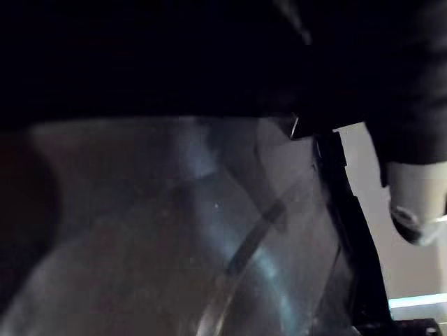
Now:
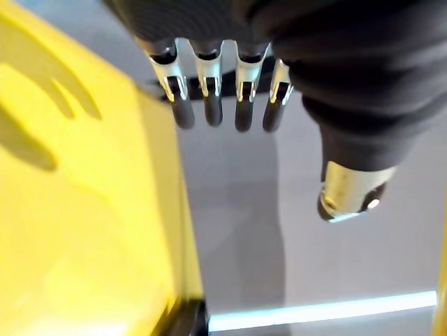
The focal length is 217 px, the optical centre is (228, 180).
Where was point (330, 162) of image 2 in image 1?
on the gripper
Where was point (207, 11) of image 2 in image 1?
moved
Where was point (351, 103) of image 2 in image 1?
on the gripper
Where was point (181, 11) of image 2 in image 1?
moved
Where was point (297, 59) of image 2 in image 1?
on the gripper
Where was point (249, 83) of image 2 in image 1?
moved
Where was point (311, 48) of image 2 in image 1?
on the gripper
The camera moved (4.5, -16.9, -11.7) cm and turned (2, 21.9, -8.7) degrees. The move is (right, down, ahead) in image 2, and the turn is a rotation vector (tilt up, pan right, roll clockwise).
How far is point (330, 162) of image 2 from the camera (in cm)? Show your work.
Same point in image 1: it moves with the camera, so can't triangulate
Depth by eye ≈ 6.8 cm
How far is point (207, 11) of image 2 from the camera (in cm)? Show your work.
Same point in image 1: it moved, so can't triangulate
Depth by eye ≈ 5.3 cm
